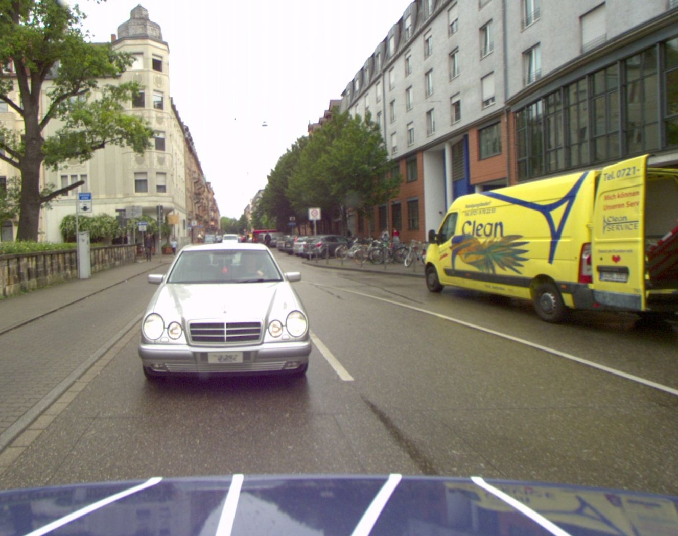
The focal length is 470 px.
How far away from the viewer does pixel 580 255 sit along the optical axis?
7933 millimetres

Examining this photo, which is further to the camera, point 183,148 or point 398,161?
point 183,148

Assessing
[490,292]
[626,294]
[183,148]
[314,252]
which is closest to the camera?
[626,294]

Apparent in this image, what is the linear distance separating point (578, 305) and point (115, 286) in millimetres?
12572

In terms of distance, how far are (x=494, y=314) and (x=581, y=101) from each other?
42.2 feet

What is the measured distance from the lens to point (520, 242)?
9238 millimetres

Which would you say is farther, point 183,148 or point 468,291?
point 183,148

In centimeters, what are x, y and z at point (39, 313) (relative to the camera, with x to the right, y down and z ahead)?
(-657, 103, 914)

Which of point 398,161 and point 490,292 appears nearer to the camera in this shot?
point 490,292

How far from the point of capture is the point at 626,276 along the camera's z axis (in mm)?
7138

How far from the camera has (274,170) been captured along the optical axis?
6039cm

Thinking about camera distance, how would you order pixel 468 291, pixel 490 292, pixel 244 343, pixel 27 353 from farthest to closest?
pixel 468 291 > pixel 490 292 > pixel 27 353 > pixel 244 343

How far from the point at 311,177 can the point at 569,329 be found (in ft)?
117

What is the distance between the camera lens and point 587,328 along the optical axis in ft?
29.7

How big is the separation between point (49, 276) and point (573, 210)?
13.6 meters

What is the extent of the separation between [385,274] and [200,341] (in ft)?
47.9

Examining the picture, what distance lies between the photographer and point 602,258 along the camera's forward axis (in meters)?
7.56

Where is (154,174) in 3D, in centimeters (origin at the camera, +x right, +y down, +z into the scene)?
(-1581, -797, 3702)

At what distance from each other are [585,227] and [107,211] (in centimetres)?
3774

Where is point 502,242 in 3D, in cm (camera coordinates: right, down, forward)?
(298, -51, 982)

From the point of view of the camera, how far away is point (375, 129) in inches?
1447

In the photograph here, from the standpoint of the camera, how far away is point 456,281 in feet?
37.9

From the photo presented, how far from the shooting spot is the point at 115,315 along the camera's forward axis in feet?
30.0
